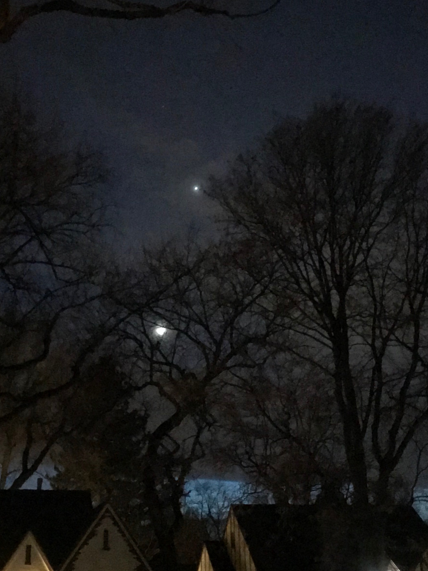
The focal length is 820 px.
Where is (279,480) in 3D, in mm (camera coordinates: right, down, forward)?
(1721, 5105, 21719)

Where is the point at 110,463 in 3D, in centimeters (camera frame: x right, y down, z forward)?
(-498, 850, 3959)

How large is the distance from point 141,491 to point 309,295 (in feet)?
74.0

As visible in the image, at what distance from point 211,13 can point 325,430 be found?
1379 cm

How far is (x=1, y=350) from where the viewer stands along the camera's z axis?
1982 cm

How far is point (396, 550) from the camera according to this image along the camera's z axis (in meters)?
38.0

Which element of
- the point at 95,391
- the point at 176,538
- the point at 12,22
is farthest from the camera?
the point at 176,538

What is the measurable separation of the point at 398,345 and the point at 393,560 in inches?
789

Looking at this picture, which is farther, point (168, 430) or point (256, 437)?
point (168, 430)

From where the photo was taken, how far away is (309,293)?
69.9ft

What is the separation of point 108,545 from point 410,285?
1885 centimetres

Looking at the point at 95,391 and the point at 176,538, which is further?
the point at 176,538

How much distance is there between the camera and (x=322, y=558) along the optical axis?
36.6 metres

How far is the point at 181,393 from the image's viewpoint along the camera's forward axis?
95.1ft

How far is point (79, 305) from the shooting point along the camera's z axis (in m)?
20.9

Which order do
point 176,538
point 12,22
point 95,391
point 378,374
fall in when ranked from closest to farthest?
point 12,22
point 378,374
point 95,391
point 176,538

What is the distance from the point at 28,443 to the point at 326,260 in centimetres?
1199

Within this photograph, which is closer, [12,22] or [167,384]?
[12,22]

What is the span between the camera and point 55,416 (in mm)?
26126

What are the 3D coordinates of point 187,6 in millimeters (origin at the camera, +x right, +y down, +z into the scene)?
(-341, -3612, 10600)

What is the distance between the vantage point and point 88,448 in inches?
1254

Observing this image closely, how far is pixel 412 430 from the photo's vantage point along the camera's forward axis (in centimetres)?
2054

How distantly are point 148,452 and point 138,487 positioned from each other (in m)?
18.4
